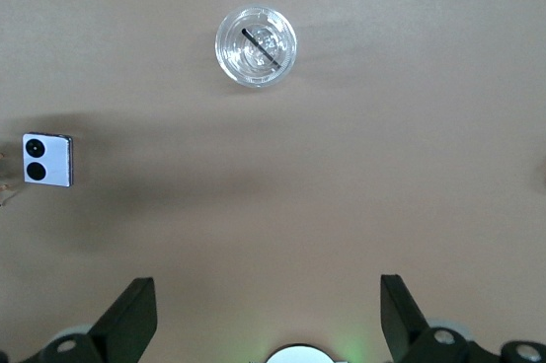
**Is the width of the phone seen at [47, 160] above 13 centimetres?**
nope

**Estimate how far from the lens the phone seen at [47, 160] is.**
62.7 centimetres

